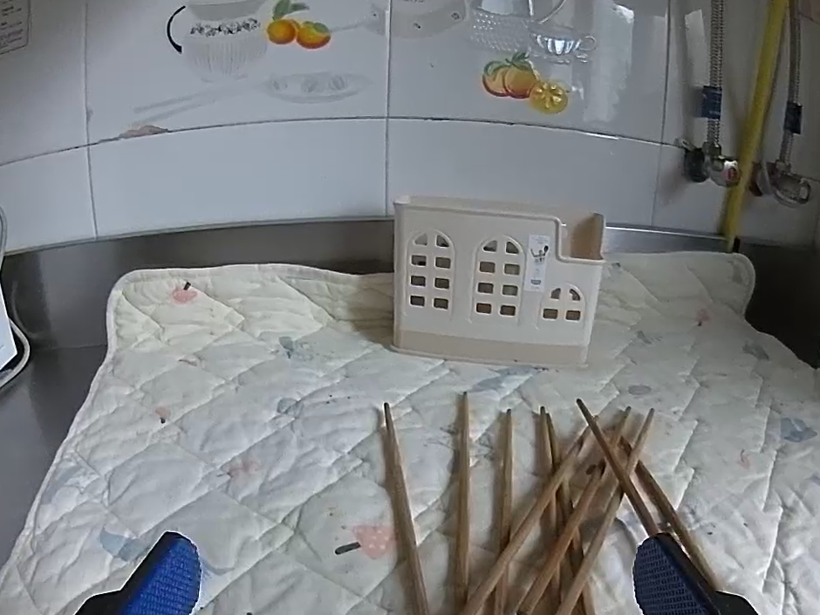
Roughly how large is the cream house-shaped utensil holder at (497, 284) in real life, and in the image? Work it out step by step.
True span: about 18.6 cm
Edge pixels: (395, 272), (597, 293)
Span in pixels = sqrt((597 - 395)^2 + (293 - 272)^2) = 203 px
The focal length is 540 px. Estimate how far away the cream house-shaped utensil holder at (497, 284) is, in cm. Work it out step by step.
Depth = focal length * true span / span in pixels = 540 * 18.6 / 203 = 49.5 cm
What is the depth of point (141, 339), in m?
0.513
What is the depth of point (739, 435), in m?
0.398
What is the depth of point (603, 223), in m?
0.471
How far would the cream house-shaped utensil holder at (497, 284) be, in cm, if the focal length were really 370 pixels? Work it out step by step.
Depth = focal length * true span / span in pixels = 370 * 18.6 / 203 = 33.9 cm
